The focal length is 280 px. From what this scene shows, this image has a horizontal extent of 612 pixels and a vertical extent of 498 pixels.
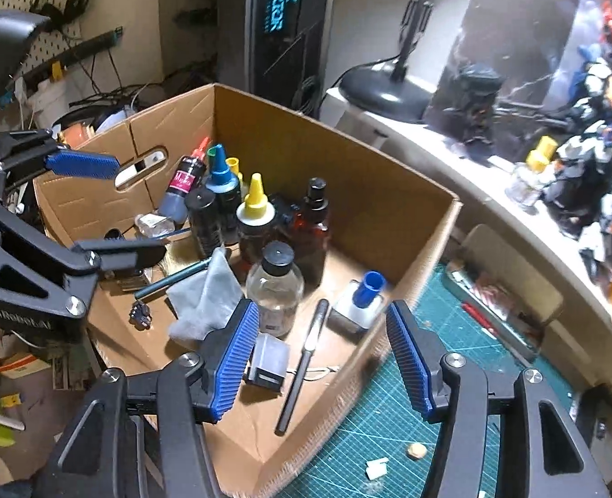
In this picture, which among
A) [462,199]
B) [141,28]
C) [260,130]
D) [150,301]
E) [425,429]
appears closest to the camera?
[425,429]

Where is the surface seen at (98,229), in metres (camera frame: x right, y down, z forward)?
(-0.272, -0.021, 0.291)

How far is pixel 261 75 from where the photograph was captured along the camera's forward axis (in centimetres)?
37.8

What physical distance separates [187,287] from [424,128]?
35.3cm

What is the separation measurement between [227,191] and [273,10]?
293 millimetres

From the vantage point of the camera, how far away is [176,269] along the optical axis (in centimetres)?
29.7

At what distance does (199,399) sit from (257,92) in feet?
1.461

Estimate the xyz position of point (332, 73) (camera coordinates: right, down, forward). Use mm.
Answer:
(50, -362, 495)

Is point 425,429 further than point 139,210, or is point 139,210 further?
point 139,210

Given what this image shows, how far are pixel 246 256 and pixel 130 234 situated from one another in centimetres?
19.1

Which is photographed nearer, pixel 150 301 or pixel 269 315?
pixel 269 315

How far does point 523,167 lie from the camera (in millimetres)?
229

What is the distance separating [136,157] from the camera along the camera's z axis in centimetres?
29.1

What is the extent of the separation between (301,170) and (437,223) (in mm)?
163

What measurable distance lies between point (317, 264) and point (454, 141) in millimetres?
228

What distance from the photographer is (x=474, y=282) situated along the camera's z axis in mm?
344

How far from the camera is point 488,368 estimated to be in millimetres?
275

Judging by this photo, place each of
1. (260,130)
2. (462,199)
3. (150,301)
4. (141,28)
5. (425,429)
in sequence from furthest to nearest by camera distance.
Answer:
(141,28), (462,199), (260,130), (150,301), (425,429)

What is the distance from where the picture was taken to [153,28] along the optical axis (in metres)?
0.539

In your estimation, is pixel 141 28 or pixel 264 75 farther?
pixel 141 28

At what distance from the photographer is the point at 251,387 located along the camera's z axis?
248 mm

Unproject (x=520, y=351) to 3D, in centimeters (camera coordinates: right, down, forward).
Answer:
(29.3, 14.8, 28.3)

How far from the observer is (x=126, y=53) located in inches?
21.63
